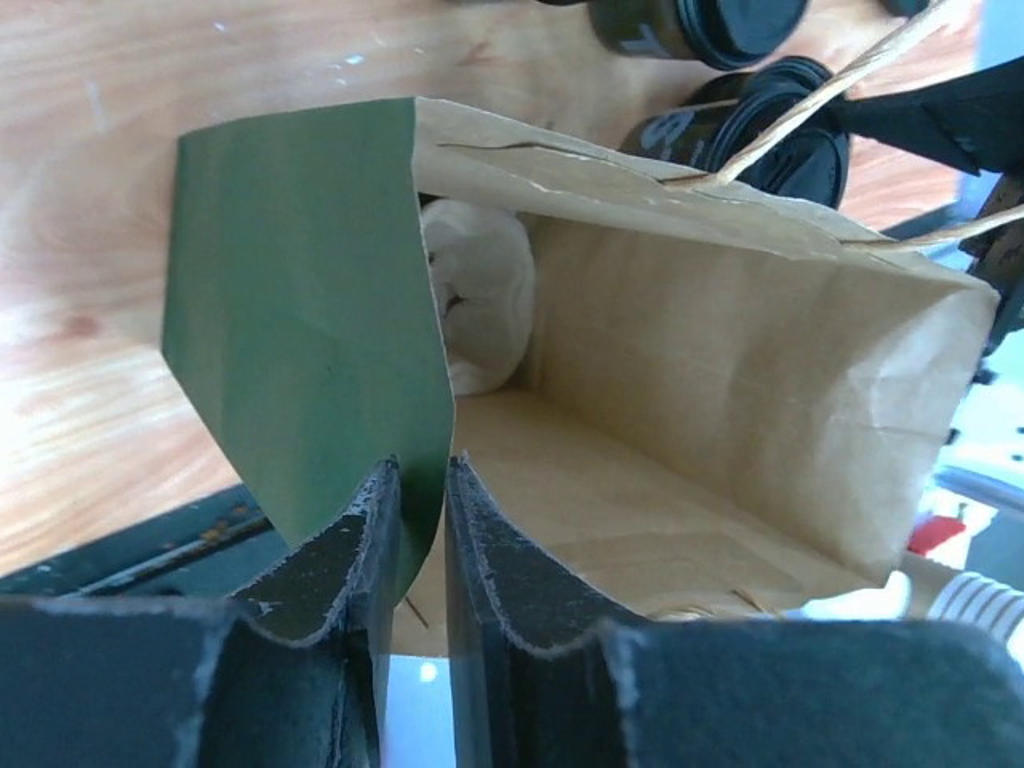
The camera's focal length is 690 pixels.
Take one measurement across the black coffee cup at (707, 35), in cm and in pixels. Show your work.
Actual span ≈ 10.8 cm
Edges: (599, 35), (789, 35)
Span in pixels = 789 - 599 = 190 px
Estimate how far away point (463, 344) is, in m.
0.420
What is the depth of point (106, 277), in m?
0.344
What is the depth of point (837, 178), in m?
0.437
